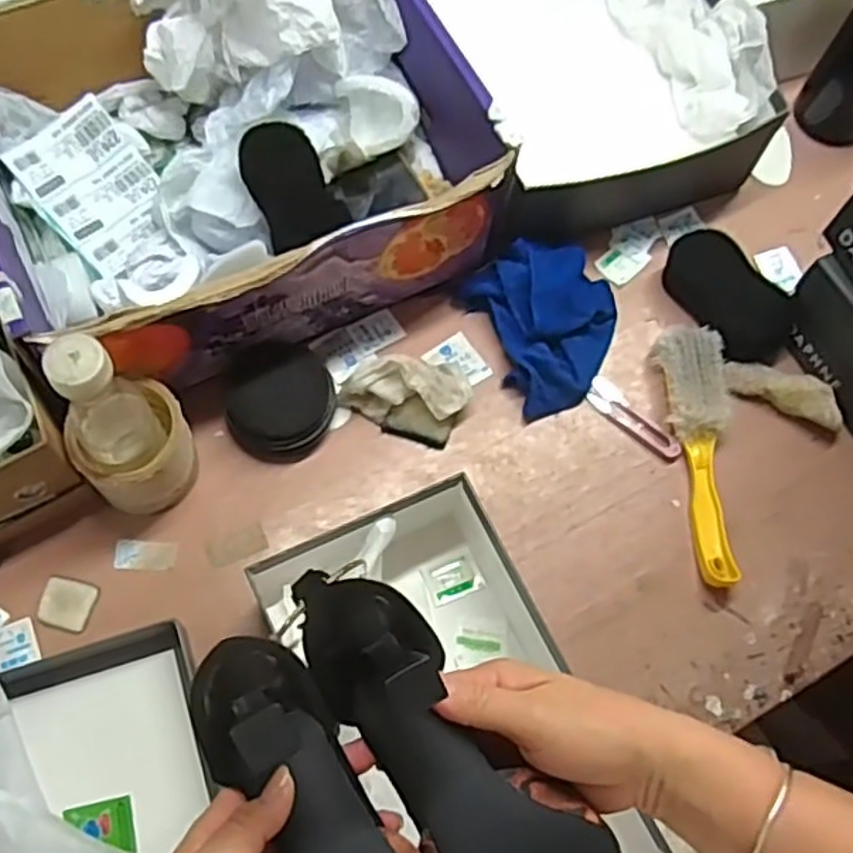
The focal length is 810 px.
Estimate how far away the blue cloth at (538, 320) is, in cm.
71.6
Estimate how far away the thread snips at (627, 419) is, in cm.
71.0
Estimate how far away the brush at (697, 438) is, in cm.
68.9
